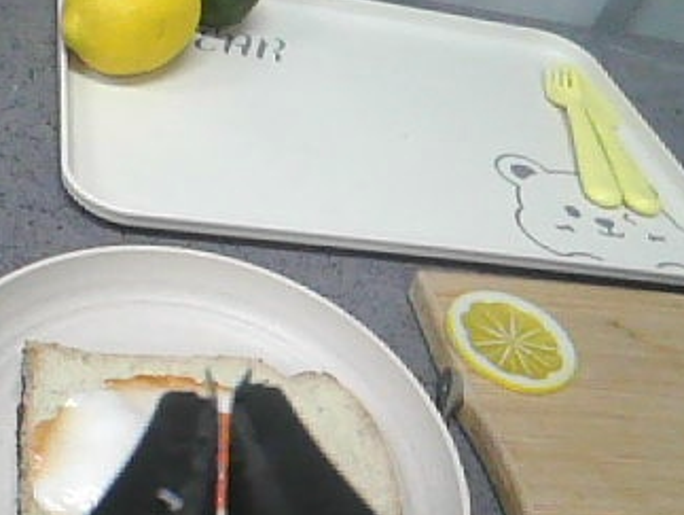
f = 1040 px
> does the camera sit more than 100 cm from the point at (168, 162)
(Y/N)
N
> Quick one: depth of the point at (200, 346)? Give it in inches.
16.6 in
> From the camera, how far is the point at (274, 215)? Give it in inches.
20.1 in
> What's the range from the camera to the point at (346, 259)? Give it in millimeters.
506 mm
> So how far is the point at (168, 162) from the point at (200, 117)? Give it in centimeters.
5.0 cm
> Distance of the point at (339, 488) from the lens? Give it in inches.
3.8 in
